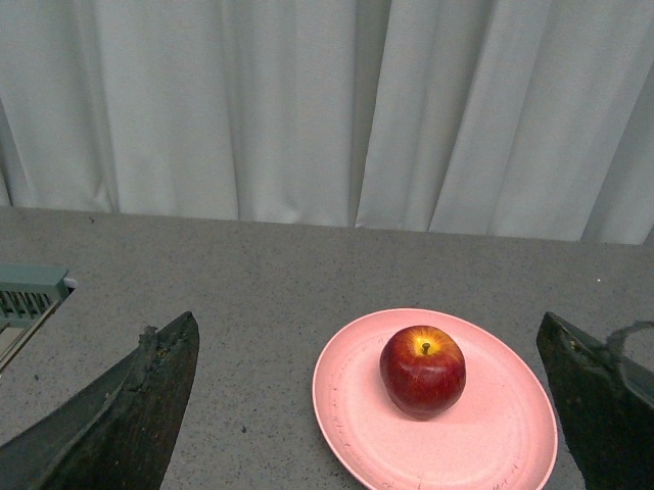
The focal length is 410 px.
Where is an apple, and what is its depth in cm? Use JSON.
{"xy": [424, 371], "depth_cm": 35.3}
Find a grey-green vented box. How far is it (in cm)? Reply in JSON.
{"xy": [30, 291], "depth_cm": 54.0}
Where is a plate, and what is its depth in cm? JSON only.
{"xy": [491, 440], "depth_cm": 37.3}
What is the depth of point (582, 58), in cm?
55.0
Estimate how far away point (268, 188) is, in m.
0.672
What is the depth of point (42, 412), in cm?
38.2
